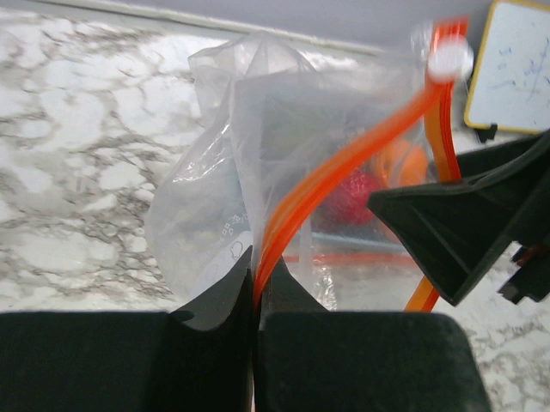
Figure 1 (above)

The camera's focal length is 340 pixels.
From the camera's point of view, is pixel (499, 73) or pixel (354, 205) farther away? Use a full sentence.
In terms of distance to the camera, between pixel (354, 205) and pixel (499, 73) the larger belongs to pixel (499, 73).
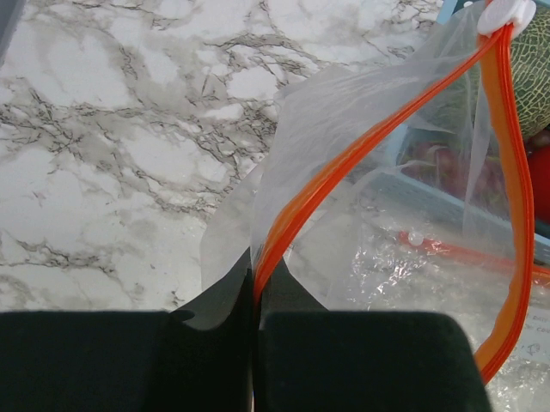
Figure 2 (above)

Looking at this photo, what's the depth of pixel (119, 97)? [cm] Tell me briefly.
The camera is separated from pixel (119, 97) by 35.7cm.
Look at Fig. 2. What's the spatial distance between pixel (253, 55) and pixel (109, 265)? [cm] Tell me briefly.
The Euclidean distance from pixel (253, 55) to pixel (109, 265) measures 26.9cm.
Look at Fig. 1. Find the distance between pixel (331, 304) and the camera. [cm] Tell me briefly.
From the lens, pixel (331, 304) is about 48.3cm away.
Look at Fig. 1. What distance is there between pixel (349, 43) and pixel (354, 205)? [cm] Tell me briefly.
The 3D distance between pixel (349, 43) and pixel (354, 205) comes to 36.8cm.
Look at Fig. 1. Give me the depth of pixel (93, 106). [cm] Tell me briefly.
The camera's distance to pixel (93, 106) comes out to 47.5cm.
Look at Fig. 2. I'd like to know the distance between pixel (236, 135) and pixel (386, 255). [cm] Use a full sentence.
A straight line from pixel (236, 135) to pixel (386, 255) would be 20.1cm long.
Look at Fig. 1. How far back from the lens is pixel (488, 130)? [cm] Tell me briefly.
The camera sees pixel (488, 130) at a depth of 62.5cm.
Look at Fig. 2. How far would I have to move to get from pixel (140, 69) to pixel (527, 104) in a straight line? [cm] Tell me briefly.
The distance separating pixel (140, 69) and pixel (527, 104) is roughly 36.4cm.
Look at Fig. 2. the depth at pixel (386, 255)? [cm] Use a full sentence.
Seen from the camera, pixel (386, 255) lies at a depth of 34.9cm.
